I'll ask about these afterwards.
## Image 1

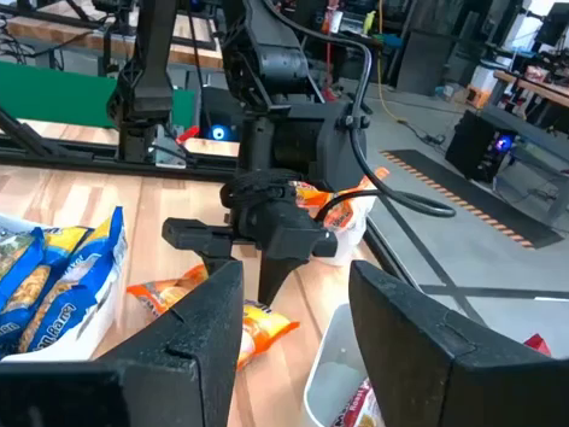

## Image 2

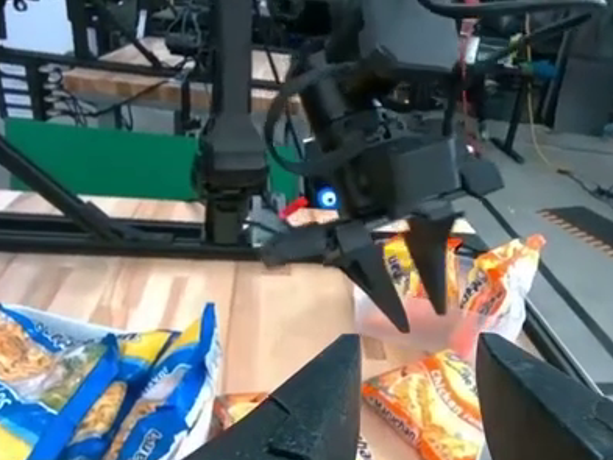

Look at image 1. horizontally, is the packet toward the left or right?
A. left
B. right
A
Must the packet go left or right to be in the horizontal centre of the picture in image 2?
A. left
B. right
A
